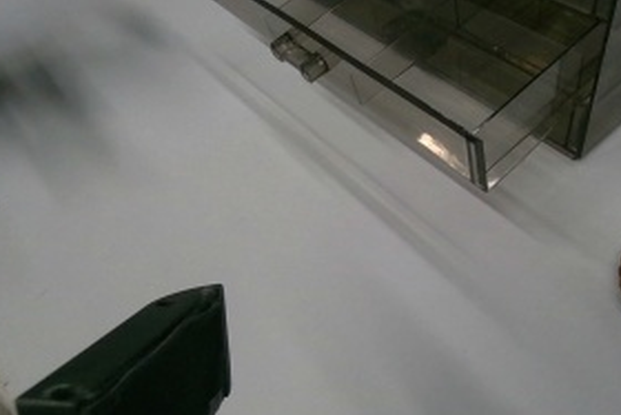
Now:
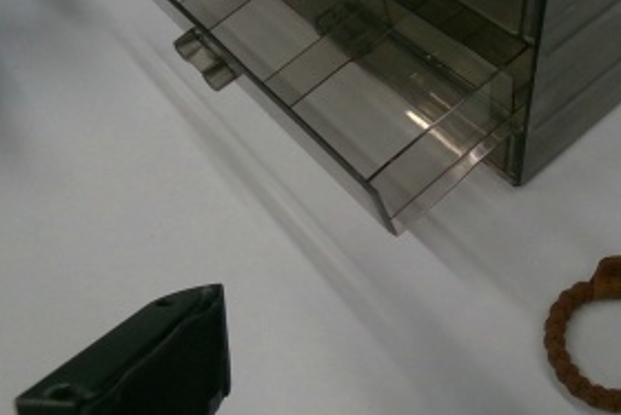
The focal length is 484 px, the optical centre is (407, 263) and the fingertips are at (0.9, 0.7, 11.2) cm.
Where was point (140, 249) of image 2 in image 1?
[231, 230]
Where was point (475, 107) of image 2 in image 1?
[544, 86]
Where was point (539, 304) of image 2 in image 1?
[609, 255]
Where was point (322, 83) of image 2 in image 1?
[401, 74]
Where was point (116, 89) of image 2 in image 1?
[197, 99]
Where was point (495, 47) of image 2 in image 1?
[565, 29]
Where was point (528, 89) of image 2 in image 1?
[598, 61]
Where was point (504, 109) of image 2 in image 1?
[569, 87]
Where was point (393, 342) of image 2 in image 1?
[479, 295]
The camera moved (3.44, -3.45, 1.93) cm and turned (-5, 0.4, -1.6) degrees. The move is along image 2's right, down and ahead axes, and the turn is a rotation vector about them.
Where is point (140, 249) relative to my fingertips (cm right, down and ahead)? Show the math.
In image 1: (231, 230)
Lens distortion: small
Without the rotation = (231, 230) rotated by (5, -0.4, 1.6) degrees = (227, 182)
Shift in x = 227 - 140 = 87 px
Pixels from centre = 227 - 407 = -180 px
Depth = (focal length · move right - pixels from centre · move ahead) / shift = (484 · 3.44 - (-180) · 1.93) / 87 = (1664.96 - (-347.4)) / 87 = 2012.36 / 87 = 23.1 cm
Right of the camera = (x - centre x) · depth / focal length = (140 - 407) · 23.1 / 484 = -12.7 cm
Down from the camera = (y - centre y) · depth / focal length = (249 - 263) · 23.1 / 484 = -0.7 cm
From the fingertips = (right, down, depth) - fingertips = (-12.7, -0.7, 23.1) - (0.9, 0.7, 11.2) = (-13.6, -1.4, 11.9) cm
Between the fingers? no
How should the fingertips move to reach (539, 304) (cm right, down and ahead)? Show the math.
In image 1: (609, 255)
Lens distortion: small
Without the rotation = (609, 255) rotated by (5, -0.4, 1.6) degrees = (607, 218)
Shift in y = 218 - 304 = -86 px
Pixels from centre = 218 - 263 = -45 px
Depth = (focal length · move down - pixels from centre · move ahead) / shift = (484 · (-3.45) - (-45) · 1.93) / (-86) = (-1669.8 - (-86.85)) / (-86) = -1582.95 / (-86) = 18.4 cm
Right of the camera = (x - centre x) · depth / focal length = (539 - 407) · 18.4 / 484 = 5.0 cm
Down from the camera = (y - centre y) · depth / focal length = (304 - 263) · 18.4 / 484 = 1.6 cm
From the fingertips = (right, down, depth) - fingertips = (5.0, 1.6, 18.4) - (0.9, 0.7, 11.2) = (4.1, 0.9, 7.2) cm
Between the fingers? no
